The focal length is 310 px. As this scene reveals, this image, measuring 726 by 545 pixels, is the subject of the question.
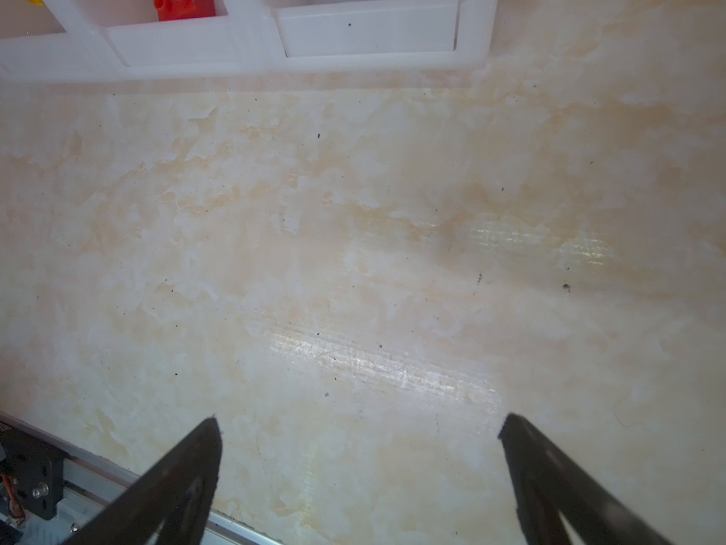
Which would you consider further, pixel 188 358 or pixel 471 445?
pixel 188 358

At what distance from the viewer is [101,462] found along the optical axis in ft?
0.985

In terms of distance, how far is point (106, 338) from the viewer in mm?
279

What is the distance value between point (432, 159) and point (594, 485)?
0.515 ft

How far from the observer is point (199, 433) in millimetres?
85

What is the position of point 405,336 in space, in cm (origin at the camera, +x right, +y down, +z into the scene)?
(2.8, 3.9, 20.1)

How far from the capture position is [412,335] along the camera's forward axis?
0.200m

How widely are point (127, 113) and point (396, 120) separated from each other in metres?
0.223

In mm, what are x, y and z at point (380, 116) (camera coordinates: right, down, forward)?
(11, -92, 188)

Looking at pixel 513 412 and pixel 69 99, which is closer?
pixel 513 412

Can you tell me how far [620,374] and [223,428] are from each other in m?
0.274

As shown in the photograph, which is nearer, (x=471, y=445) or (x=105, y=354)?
(x=471, y=445)

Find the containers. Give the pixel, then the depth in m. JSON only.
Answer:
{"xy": [205, 47], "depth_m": 0.174}

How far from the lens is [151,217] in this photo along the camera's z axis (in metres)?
0.249

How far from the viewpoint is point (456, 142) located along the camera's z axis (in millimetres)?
178

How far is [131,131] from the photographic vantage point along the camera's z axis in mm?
244

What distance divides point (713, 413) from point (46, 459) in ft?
1.732

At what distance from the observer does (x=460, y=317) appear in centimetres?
19.0
